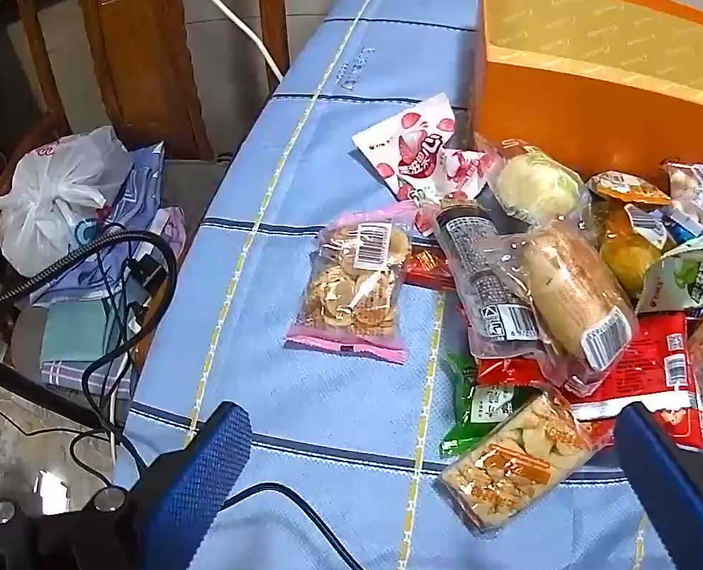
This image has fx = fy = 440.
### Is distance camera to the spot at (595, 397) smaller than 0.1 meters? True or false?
False

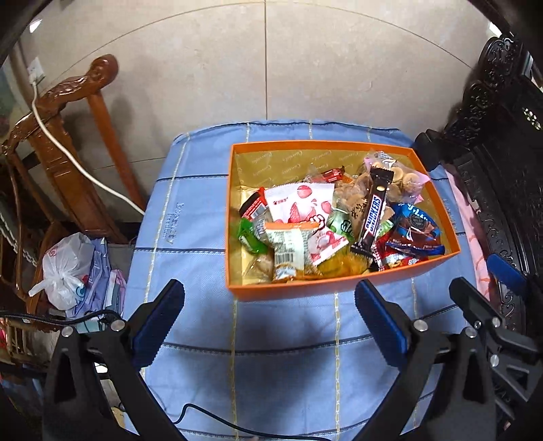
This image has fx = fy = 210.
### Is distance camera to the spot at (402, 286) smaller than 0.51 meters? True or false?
True

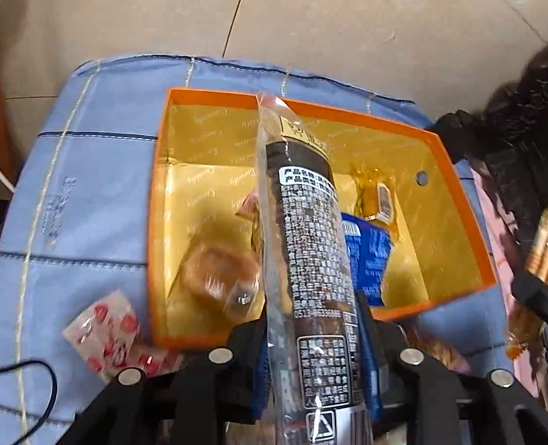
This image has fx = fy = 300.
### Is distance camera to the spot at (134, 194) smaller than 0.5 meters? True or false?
True

